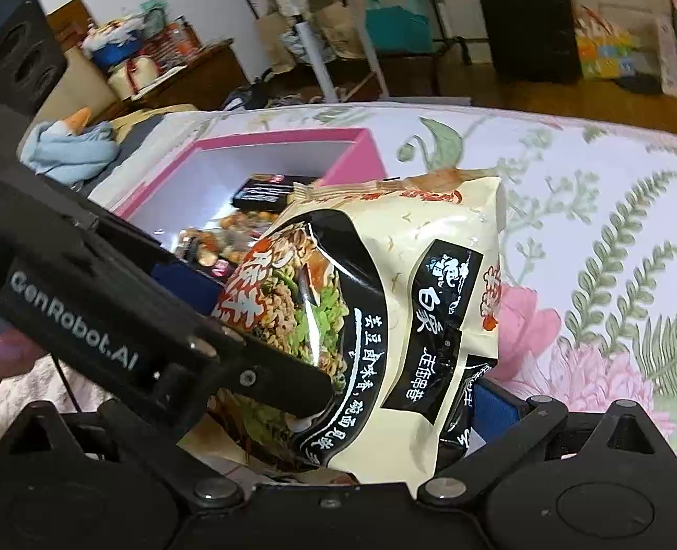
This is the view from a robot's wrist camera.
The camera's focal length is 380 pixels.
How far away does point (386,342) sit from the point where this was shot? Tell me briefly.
In this image, the depth of point (386,342) is roughly 13.2 centimetres.

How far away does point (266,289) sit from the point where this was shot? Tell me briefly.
In this image, the depth of point (266,289) is roughly 16.4 centimetres.

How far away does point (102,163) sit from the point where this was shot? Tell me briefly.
In this image, the depth of point (102,163) is roughly 96.5 centimetres.

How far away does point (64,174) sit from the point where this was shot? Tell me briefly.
In this image, the depth of point (64,174) is roughly 90.2 centimetres.

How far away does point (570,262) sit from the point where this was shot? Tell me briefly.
In this image, the depth of point (570,262) is roughly 28.7 centimetres.

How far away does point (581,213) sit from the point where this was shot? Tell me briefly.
In this image, the depth of point (581,213) is roughly 31.3 centimetres.

